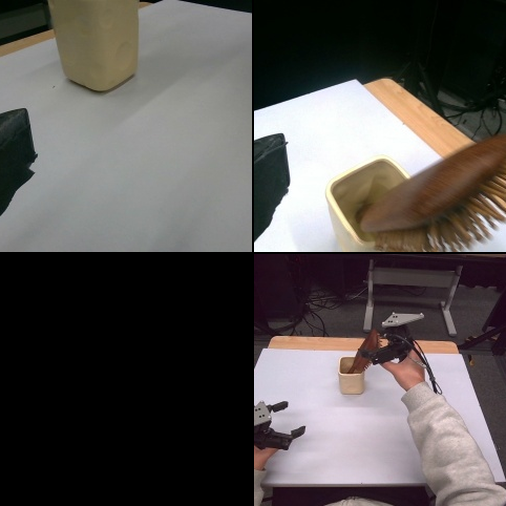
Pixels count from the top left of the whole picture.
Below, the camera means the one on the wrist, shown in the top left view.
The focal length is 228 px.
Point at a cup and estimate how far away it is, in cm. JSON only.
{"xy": [98, 42], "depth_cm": 23.5}
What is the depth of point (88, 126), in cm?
23.8
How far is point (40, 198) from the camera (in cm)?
17.5
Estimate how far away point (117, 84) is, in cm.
30.1
